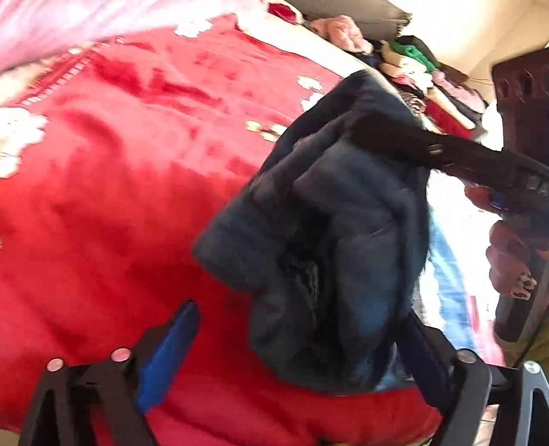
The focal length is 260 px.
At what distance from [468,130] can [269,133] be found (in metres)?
2.08

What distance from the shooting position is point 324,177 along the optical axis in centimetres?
10.0

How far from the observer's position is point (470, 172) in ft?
0.28

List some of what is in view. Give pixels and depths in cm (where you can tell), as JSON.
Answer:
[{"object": "jeans", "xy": [335, 235]}, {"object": "red floral blanket", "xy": [123, 175], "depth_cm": 15.4}]

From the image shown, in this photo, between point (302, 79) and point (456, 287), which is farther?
point (302, 79)

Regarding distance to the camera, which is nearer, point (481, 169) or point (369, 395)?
point (481, 169)

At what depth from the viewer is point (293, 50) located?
70.4 cm

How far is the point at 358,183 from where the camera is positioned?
0.10 m

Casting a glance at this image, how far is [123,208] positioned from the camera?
0.14 meters

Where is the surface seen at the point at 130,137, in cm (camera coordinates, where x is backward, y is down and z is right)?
(-17.3, -6.7, -11.3)

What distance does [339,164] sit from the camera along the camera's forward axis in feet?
0.32

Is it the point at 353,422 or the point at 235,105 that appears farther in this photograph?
the point at 235,105

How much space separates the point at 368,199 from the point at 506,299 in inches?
5.80

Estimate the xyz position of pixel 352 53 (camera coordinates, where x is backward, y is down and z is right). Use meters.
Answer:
(-1.407, -1.127, 0.490)

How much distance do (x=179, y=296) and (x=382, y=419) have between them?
0.17 m

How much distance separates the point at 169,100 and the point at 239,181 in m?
0.14

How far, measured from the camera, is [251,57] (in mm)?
388

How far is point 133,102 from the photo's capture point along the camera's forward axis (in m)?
0.21
